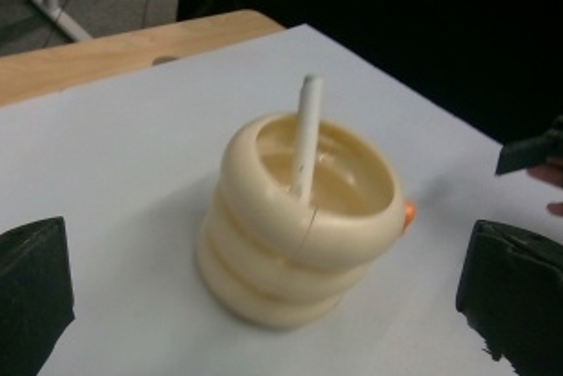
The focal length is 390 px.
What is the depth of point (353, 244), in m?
0.184
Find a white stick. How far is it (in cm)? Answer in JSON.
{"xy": [307, 115], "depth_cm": 21.0}
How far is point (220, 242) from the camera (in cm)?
22.0
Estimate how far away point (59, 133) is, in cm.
31.2
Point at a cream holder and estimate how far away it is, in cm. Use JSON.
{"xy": [287, 251], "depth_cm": 18.8}
